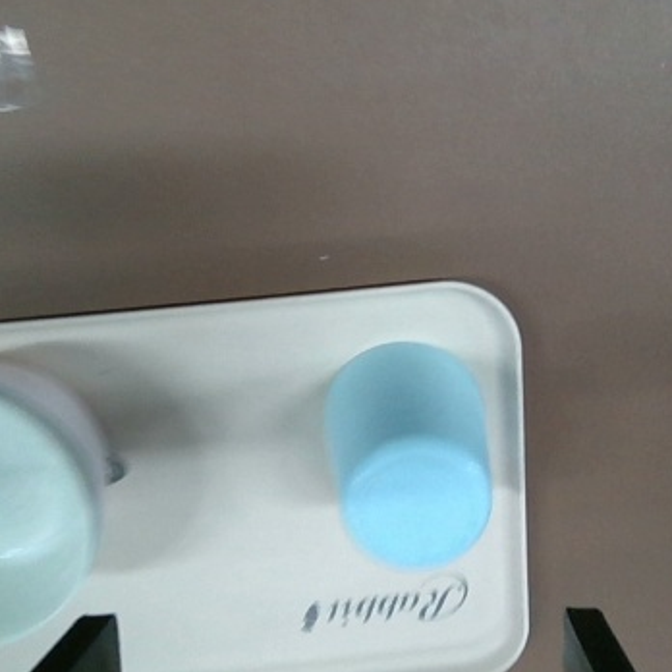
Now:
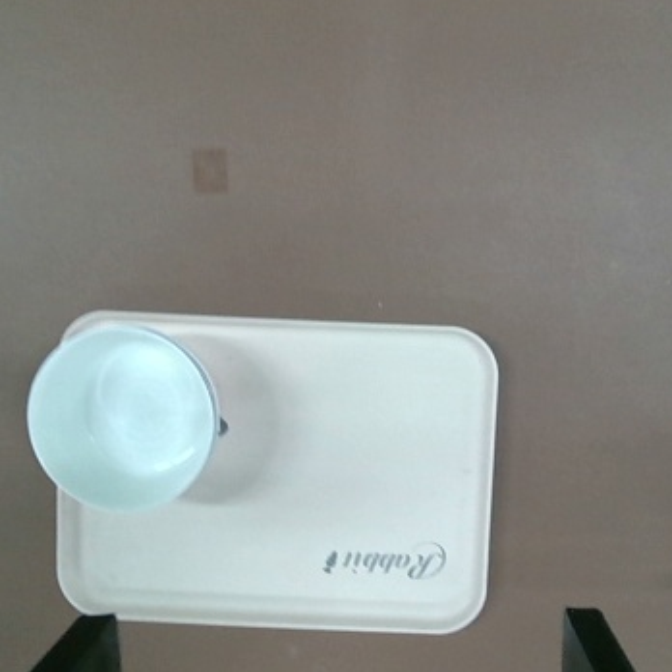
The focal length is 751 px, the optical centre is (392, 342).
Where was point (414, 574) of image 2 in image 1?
[427, 615]
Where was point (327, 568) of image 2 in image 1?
[307, 627]
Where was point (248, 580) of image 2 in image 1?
[200, 656]
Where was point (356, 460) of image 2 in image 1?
[324, 485]
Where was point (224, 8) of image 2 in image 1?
out of view
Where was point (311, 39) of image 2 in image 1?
out of view
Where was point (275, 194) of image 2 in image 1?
[119, 98]
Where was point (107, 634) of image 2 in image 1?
on the gripper
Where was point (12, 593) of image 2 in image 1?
out of view
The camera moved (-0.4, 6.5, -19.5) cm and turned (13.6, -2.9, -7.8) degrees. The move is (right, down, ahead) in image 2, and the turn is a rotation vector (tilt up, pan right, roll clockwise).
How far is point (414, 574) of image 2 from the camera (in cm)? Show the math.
Match in image 1: (427, 615)
Lens distortion: small
With the camera's turn undone = (427, 615) rotated by (-13.6, 2.9, 7.8) degrees = (417, 847)
Disparity in y = 847 - 574 = 273 px
Pixels from centre = 847 - 342 = 505 px
Depth = (focal length · move down - pixels from centre · move ahead) / disparity = (751 · 6.5 - 505 · (-19.5)) / 273 = (4881.5 - (-9847.5)) / 273 = 14729 / 273 = 54.0 cm
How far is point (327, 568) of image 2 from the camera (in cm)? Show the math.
Match in image 1: (307, 627)
Lens distortion: small
With the camera's turn undone = (307, 627) rotated by (-13.6, 2.9, 7.8) degrees = (281, 838)
Disparity in y = 838 - 568 = 270 px
Pixels from centre = 838 - 342 = 496 px
Depth = (focal length · move down - pixels from centre · move ahead) / disparity = (751 · 6.5 - 496 · (-19.5)) / 270 = (4881.5 - (-9672)) / 270 = 14553.5 / 270 = 53.9 cm
